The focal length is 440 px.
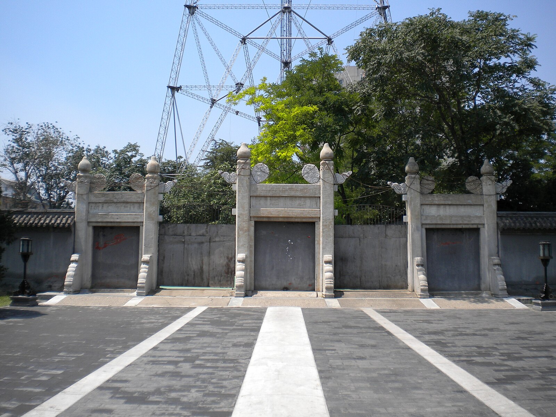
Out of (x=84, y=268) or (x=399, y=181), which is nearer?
(x=84, y=268)

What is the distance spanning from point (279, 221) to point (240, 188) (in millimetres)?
1526

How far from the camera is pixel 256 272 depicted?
13250mm

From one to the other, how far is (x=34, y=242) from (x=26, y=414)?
10.5 meters

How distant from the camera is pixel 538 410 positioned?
184 inches

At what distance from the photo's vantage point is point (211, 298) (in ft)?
40.9

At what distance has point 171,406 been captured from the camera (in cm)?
468

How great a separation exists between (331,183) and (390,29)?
7.28 metres

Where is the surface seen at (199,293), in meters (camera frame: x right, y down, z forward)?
(-2.33, 2.51, 12.94)

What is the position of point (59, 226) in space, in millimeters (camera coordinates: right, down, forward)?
(-6608, 541, 13180)

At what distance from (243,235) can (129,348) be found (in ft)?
20.4

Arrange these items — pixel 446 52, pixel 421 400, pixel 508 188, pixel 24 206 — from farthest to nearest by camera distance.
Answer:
pixel 24 206 > pixel 508 188 > pixel 446 52 > pixel 421 400

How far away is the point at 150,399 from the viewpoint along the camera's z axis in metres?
4.88

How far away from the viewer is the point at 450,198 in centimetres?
1333

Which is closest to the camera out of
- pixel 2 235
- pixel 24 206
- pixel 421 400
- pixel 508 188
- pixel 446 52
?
pixel 421 400

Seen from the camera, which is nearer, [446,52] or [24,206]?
[446,52]

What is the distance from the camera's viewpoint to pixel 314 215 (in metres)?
13.0

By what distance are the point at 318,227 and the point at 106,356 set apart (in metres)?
7.68

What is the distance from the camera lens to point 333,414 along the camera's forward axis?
14.8 ft

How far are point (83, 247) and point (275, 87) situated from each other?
12083 millimetres

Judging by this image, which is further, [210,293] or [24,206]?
[24,206]

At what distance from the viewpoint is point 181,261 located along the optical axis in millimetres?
13562

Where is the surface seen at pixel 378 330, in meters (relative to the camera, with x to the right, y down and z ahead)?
(2.00, 2.44, 8.70)
